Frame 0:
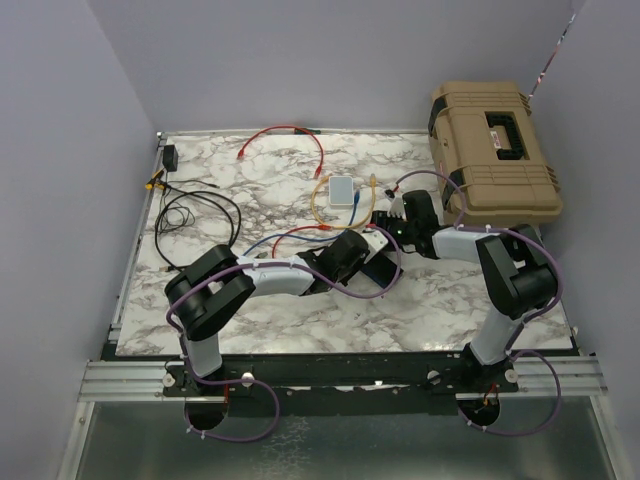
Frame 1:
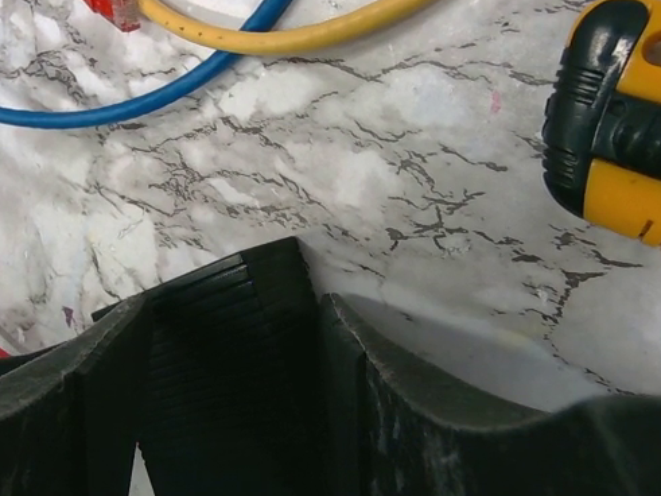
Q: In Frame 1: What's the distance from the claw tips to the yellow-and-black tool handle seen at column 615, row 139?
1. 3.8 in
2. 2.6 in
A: 1.
